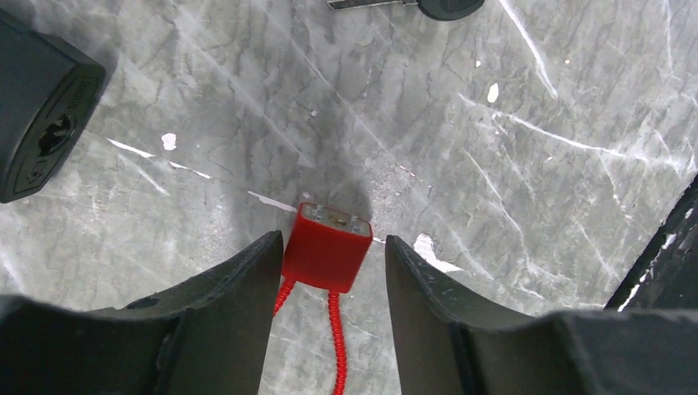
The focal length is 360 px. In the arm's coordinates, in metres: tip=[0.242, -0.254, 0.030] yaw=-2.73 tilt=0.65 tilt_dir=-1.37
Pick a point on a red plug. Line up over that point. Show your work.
Red plug: at (330, 239)
Going straight down, the gripper lands at: (333, 240)
Gap right in the picture ≈ -0.001 m
Gap up in the picture ≈ 0.000 m
Picture right, in the arm's axes = (cos(yaw), sin(yaw)) = (cos(-2.73), sin(-2.73)) = (-0.916, -0.400)
Picture up, in the arm's axes = (-sin(yaw), cos(yaw)) = (0.400, -0.916)
Move = gap right × picture right + gap up × picture up = -0.001 × (-0.916, -0.400) + 0.000 × (0.400, -0.916) = (0.001, 0.000) m
Goal = tip + move = (0.242, -0.254) + (0.001, 0.000) = (0.243, -0.254) m
Distance to move = √(0.001² + 0.000²) = 0.001 m
Lined up already (within 0.02 m)? 0.001 < 0.02, so yes
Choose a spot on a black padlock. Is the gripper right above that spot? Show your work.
Black padlock: at (52, 78)
Going straight down, the gripper lands at: (333, 240)
Gap right in the picture ≈ -0.090 m
Gap up in the picture ≈ 0.062 m
Picture right, in the arm's axes = (cos(yaw), sin(yaw)) = (cos(-2.73), sin(-2.73)) = (-0.916, -0.400)
Picture up, in the arm's axes = (-sin(yaw), cos(yaw)) = (0.400, -0.916)
Move = gap right × picture right + gap up × picture up = -0.090 × (-0.916, -0.400) + 0.062 × (0.400, -0.916) = (0.107, -0.021) m
Goal = tip + move = (0.242, -0.254) + (0.107, -0.021) = (0.349, -0.275) m
Distance to move = √(0.107² + (-0.021)²) = 0.109 m
Lined up (within 0.02 m)? 0.109 ≥ 0.02, so no
